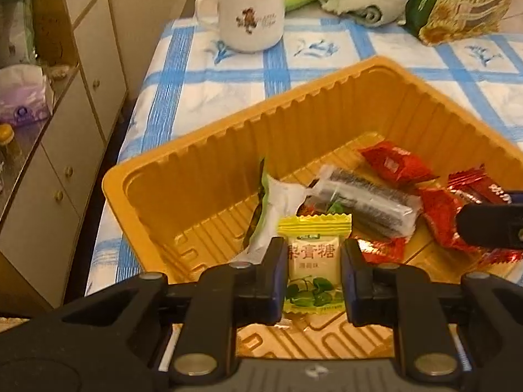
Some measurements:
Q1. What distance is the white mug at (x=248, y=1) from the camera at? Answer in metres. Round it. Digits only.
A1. 0.43

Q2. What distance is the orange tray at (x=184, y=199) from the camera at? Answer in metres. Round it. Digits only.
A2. 0.29

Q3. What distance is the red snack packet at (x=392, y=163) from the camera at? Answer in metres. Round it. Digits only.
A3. 0.34

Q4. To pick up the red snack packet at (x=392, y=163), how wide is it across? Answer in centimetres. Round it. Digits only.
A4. 3

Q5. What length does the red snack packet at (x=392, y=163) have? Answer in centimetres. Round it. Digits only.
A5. 6

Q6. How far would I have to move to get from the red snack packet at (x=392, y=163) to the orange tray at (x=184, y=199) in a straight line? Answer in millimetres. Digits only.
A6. 169

